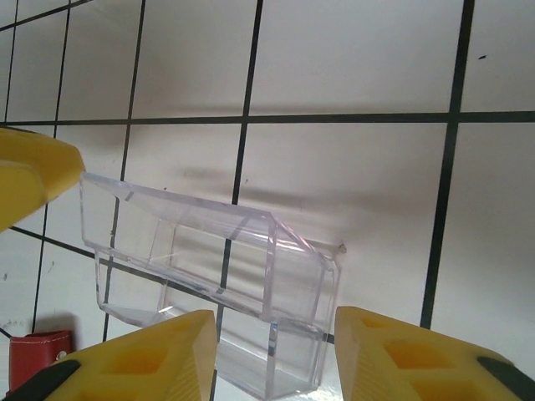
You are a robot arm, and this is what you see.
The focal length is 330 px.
[request] What translation of the gripper, in its own frame, lands the fingertips on the red cover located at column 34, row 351? Round it.
[reply] Shift 0.18 meters left, 0.14 meters down and 0.10 meters forward.
